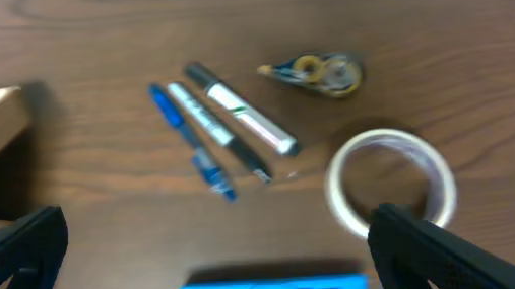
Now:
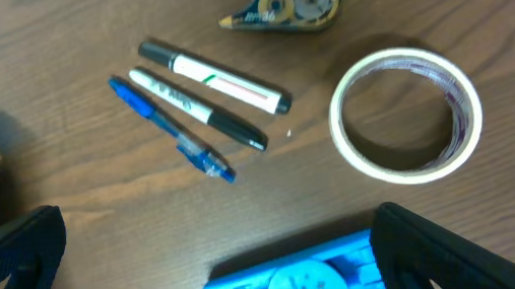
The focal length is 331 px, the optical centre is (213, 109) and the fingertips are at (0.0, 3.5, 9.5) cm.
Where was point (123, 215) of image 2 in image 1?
[125, 204]
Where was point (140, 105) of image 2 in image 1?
[171, 114]
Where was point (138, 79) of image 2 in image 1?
[176, 92]
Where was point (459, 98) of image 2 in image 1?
[437, 185]
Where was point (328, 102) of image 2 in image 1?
[330, 159]
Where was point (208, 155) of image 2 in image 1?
[218, 173]
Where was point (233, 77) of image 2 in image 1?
[258, 114]
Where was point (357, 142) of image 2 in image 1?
[347, 199]
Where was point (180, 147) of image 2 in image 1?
[195, 159]
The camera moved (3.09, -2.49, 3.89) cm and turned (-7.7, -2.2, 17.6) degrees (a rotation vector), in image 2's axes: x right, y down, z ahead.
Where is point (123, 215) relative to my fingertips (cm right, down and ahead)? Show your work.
In image 1: (125, 204)
Lens distortion: small
With the camera's turn undone = (125, 204) rotated by (7.7, 2.2, -17.6) degrees = (166, 177)
Disparity in x = 166 - 123 = 43 px
Pixels from centre = 166 - 213 = -47 px
Depth = (focal length * move right - pixels from centre * move ahead) / disparity = (331 * 3.09 - (-47) * 3.89) / 43 = (1022.79 - (-182.83)) / 43 = 1205.62 / 43 = 28.0 cm
Right of the camera = (x - centre x) * depth / focal length = (123 - 213) * 28.0 / 331 = -7.6 cm
Down from the camera = (y - centre y) * depth / focal length = (215 - 109) * 28.0 / 331 = 9.0 cm
Offset = (right, down, depth) - fingertips = (-7.6, 9.0, 28.0) - (0.0, 3.5, 9.5) = (-7.6, 5.5, 18.5) cm
Between the fingers? no
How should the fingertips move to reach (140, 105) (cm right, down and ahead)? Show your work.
In image 1: (171, 114)
Lens distortion: small
With the camera's turn undone = (171, 114) rotated by (7.7, 2.2, -17.6) degrees = (180, 81)
Disparity in x = 180 - 140 = 40 px
Pixels from centre = 180 - 213 = -33 px
Depth = (focal length * move right - pixels from centre * move ahead) / disparity = (331 * 3.09 - (-33) * 3.89) / 40 = (1022.79 - (-128.37)) / 40 = 1151.16 / 40 = 28.8 cm
Right of the camera = (x - centre x) * depth / focal length = (140 - 213) * 28.8 / 331 = -6.4 cm
Down from the camera = (y - centre y) * depth / focal length = (105 - 109) * 28.8 / 331 = -0.3 cm
Offset = (right, down, depth) - fingertips = (-6.4, -0.3, 28.8) - (0.0, 3.5, 9.5) = (-6.4, -3.8, 19.3) cm
Between the fingers? no
